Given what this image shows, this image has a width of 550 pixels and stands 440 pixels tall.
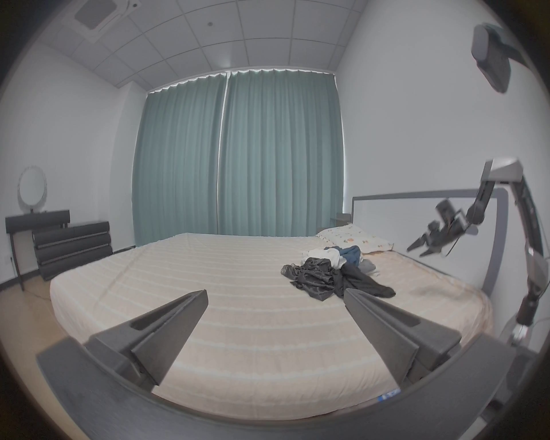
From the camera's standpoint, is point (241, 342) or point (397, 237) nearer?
point (241, 342)

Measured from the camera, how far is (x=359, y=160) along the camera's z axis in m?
1.454

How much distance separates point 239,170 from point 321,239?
133.8 cm

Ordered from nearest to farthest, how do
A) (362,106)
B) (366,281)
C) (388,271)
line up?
(366,281) → (388,271) → (362,106)

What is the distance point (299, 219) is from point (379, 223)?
101.6 cm

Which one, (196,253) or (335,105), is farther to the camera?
(335,105)

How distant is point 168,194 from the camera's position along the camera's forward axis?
76.08 inches

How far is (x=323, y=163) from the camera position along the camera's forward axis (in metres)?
1.886

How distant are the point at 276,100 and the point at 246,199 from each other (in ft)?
4.934

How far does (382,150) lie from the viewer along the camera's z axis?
1032 millimetres

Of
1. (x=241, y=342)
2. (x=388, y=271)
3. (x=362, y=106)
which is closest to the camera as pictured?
(x=241, y=342)

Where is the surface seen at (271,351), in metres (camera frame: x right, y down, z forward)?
(-0.007, 0.318, 0.285)

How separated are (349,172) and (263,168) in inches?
43.85

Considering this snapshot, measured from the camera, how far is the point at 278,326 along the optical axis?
1.238 feet

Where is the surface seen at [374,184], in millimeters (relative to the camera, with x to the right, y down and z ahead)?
(935, -327, 1210)

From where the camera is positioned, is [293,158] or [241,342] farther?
[293,158]

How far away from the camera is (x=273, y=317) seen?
1.363 feet

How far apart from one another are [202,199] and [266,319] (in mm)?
1903

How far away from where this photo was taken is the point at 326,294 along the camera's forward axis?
0.506 m

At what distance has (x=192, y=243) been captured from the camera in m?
1.224

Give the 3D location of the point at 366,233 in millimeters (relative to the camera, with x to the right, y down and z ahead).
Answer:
(818, 118, 1181)

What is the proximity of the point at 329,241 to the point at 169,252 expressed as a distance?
1315 millimetres

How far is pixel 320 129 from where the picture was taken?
1828 mm
